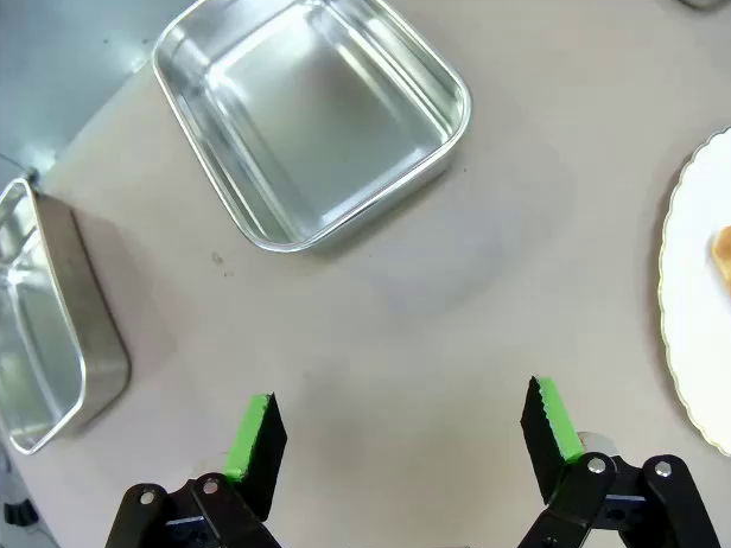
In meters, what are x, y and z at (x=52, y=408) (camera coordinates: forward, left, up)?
(0.276, 0.258, -0.109)

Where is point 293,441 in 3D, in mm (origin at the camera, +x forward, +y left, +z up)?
(242, 43, -100)

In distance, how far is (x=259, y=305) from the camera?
0.831ft

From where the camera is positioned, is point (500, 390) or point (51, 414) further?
point (51, 414)

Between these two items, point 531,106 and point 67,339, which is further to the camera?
point 67,339

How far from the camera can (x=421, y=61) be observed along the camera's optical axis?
0.685ft

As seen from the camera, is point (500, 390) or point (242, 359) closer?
point (500, 390)

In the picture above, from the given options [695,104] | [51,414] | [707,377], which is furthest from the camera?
[51,414]

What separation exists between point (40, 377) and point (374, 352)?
285 mm

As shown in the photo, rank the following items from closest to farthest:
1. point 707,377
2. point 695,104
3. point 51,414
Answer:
1. point 707,377
2. point 695,104
3. point 51,414

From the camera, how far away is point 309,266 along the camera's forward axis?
0.250m

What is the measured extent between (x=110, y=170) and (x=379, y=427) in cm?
26.8

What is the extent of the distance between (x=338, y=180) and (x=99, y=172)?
199mm

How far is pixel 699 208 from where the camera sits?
0.650ft

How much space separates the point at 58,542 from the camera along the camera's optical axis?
273mm

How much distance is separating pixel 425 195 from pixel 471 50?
0.104 meters

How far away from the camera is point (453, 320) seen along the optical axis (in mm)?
233

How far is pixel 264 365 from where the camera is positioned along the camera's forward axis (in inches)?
9.82

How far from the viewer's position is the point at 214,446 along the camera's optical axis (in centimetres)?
25.1

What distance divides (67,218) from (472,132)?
29.8 centimetres

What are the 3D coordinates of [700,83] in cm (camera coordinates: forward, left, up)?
(21.3, -23.4, 13.5)

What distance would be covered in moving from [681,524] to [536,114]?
23.1 centimetres

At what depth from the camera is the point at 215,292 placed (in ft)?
0.850
